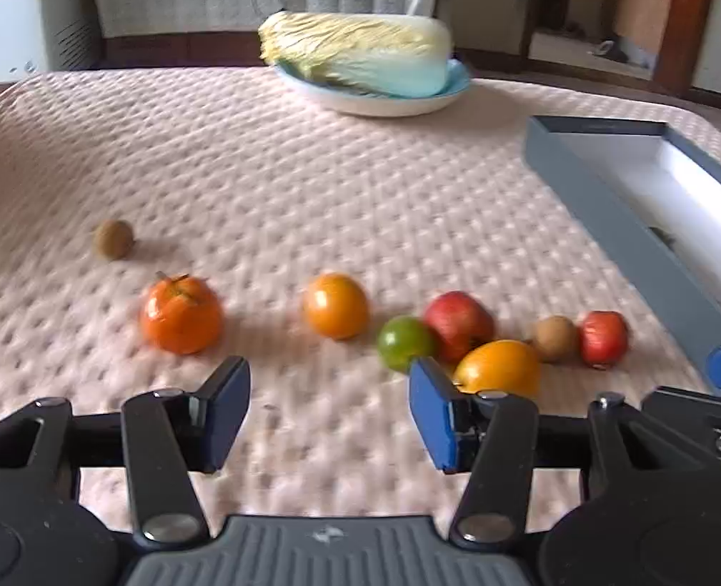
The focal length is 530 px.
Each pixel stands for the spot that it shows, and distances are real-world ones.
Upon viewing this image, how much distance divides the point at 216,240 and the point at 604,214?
0.860 feet

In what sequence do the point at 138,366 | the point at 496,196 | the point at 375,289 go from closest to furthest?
the point at 138,366
the point at 375,289
the point at 496,196

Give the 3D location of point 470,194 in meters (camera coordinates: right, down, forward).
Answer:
(0.084, -0.073, 0.394)

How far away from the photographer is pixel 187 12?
161.1cm

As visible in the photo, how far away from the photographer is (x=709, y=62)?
2177 mm

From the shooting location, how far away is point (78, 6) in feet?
5.20

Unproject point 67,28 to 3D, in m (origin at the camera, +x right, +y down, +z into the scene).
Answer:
(-1.055, -0.939, 1.537)

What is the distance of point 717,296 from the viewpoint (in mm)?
316

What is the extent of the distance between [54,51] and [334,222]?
5.662ft

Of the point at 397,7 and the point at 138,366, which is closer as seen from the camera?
the point at 138,366

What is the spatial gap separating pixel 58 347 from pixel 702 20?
2.94m

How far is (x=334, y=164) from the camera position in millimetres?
413

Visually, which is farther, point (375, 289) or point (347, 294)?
point (375, 289)

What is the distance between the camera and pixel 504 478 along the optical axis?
75 millimetres

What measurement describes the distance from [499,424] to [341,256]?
0.783 feet

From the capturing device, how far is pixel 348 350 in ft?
0.88

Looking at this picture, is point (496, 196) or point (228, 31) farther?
point (228, 31)

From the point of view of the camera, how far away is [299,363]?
257 mm

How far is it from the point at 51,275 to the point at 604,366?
31.9cm

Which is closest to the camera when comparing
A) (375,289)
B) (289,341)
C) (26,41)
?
(289,341)

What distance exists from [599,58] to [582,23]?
0.70 metres

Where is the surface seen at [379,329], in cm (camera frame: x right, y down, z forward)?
(1.0, 1.9, 28.0)

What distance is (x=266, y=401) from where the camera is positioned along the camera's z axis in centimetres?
23.8
